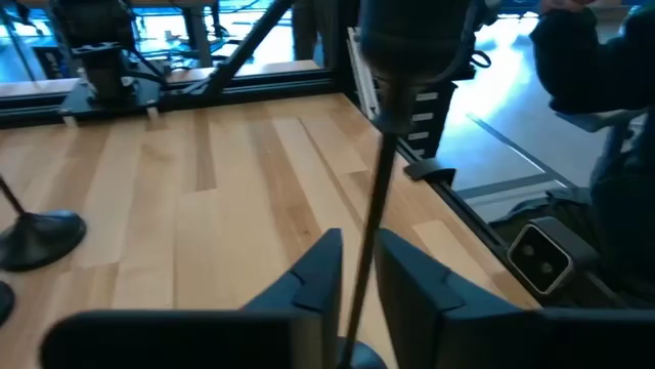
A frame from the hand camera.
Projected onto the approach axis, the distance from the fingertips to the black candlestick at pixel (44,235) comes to 16.6 centimetres.
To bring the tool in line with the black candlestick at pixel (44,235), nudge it left.
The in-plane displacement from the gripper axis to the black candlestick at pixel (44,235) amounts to 26.9 centimetres left and 8.6 centimetres down.
